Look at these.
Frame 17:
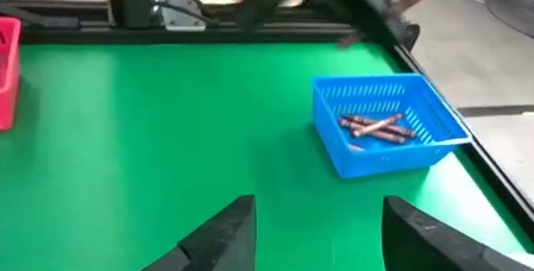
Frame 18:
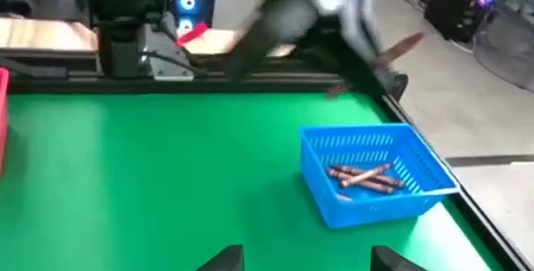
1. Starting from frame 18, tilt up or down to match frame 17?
Down.
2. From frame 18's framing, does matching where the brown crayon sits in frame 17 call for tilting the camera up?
No.
